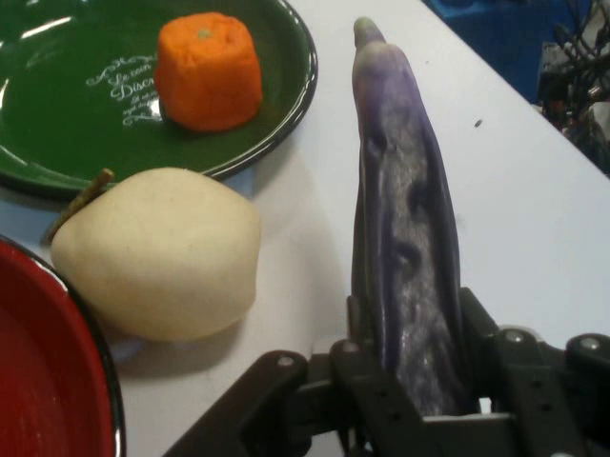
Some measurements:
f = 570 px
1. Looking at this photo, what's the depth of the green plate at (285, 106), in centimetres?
34.1 centimetres.
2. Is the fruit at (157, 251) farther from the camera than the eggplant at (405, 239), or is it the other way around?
The fruit.
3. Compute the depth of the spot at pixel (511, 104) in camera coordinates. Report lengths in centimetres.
39.3 centimetres.
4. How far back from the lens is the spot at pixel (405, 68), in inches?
7.9 inches.
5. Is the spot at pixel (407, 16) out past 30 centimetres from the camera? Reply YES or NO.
YES.
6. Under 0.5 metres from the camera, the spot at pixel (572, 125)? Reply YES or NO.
NO.
